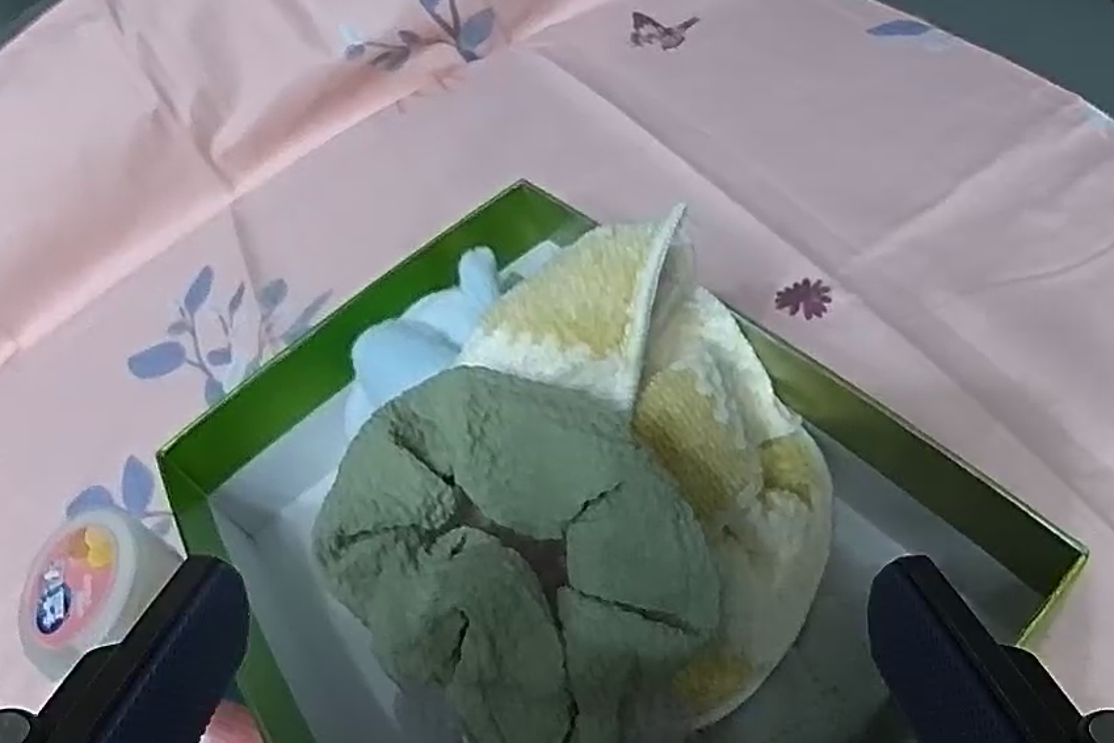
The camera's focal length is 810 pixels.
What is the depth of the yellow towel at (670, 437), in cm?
22.8
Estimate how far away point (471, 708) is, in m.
0.157
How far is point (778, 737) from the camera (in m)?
0.184
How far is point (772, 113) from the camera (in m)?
0.455
